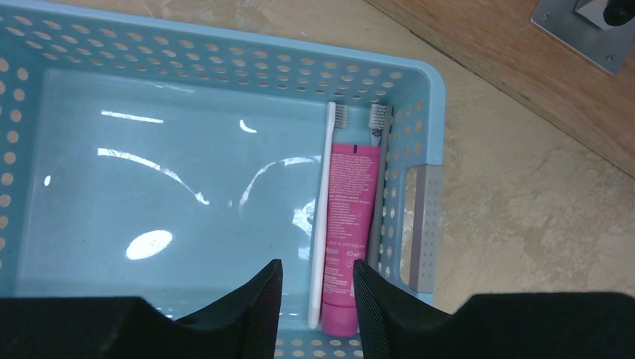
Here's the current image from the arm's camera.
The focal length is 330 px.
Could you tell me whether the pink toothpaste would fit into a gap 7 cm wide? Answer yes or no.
Yes
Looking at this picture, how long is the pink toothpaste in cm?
Around 14.9 cm
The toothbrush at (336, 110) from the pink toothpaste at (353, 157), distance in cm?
Around 4.1 cm
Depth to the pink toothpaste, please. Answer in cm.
Around 26.8 cm
